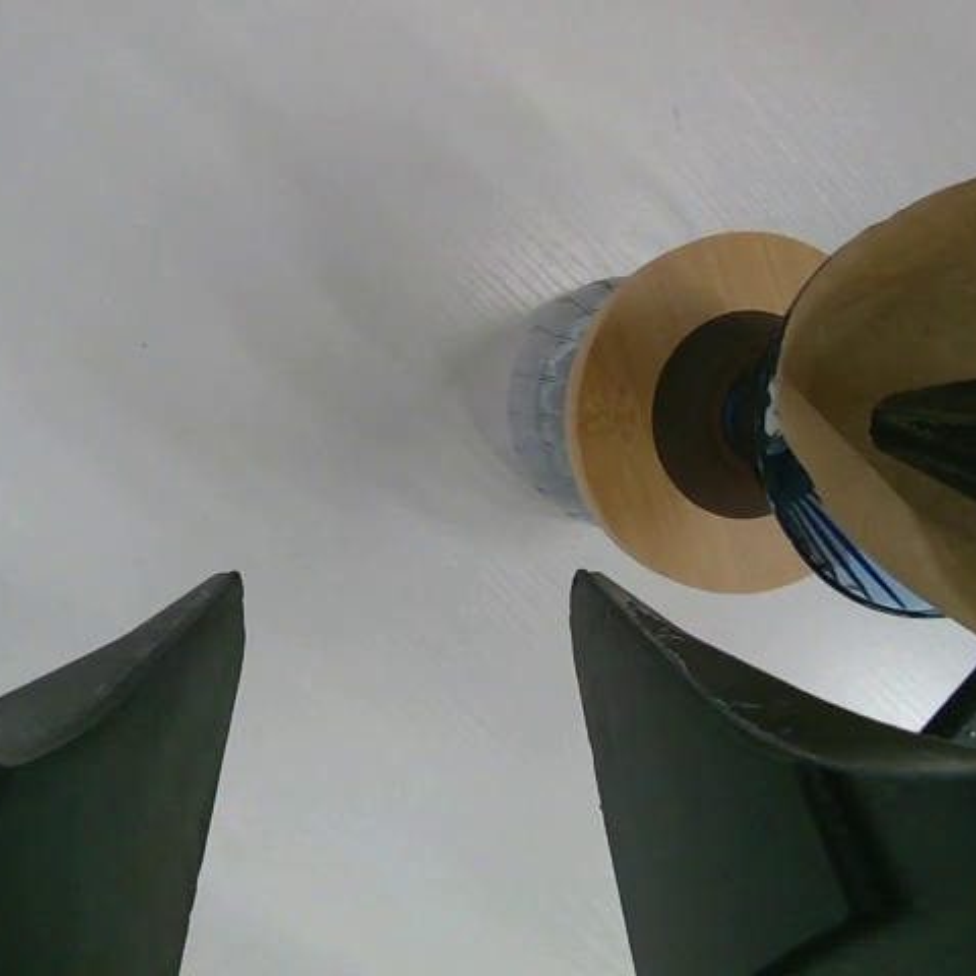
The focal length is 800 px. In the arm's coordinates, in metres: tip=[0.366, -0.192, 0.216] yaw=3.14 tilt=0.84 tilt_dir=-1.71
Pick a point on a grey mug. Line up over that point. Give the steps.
Grey mug: pixel (550, 403)
Spot straight below the gripper: (344, 511)
Offset right in the image ≈ 0.074 m
Offset up in the image ≈ 0.044 m
Image right, in the arm's axes = (cos(yaw), sin(yaw)) = (cos(3.14), sin(3.14)) = (-1.000, 0.002)
Image up, in the arm's axes = (-sin(yaw), cos(yaw)) = (-0.002, -1.000)
Move = offset right × image right + offset up × image up = 0.074 × (-1.000, 0.002) + 0.044 × (-0.002, -1.000) = (-0.074, -0.044) m
Goal = tip + move = (0.366, -0.192) + (-0.074, -0.044) = (0.292, -0.236) m
Distance to move = √((-0.074)² + (-0.044)²) = 0.086 m
Lined up before moving (within 0.02 m)? 0.086 ≥ 0.02, so no
